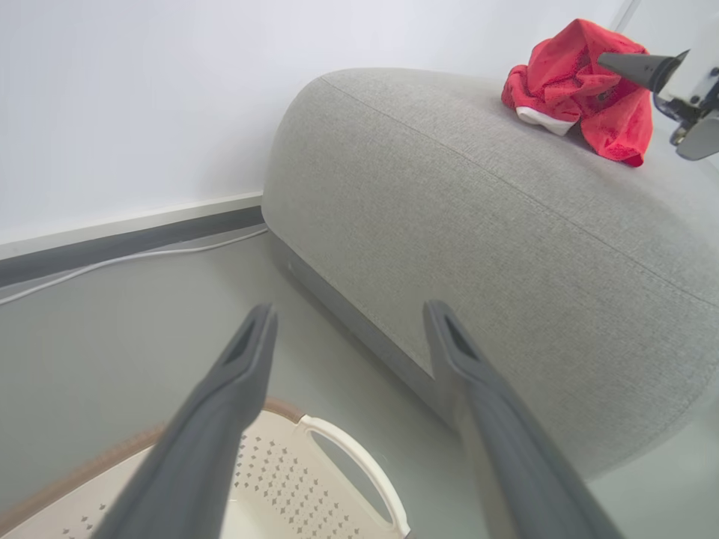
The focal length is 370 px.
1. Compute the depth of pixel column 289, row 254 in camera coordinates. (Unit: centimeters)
56.4 centimeters.
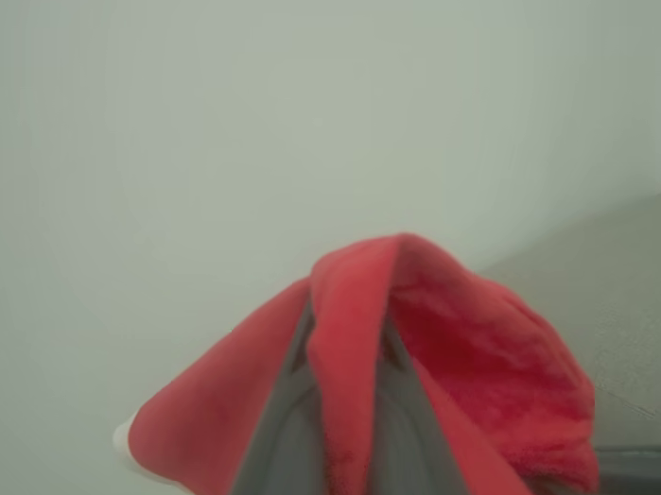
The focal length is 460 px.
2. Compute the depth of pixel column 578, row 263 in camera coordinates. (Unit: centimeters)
73.6 centimeters.
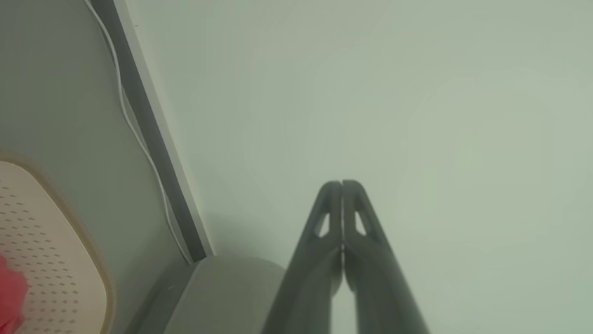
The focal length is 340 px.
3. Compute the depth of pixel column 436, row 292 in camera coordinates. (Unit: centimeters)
96.2 centimeters.
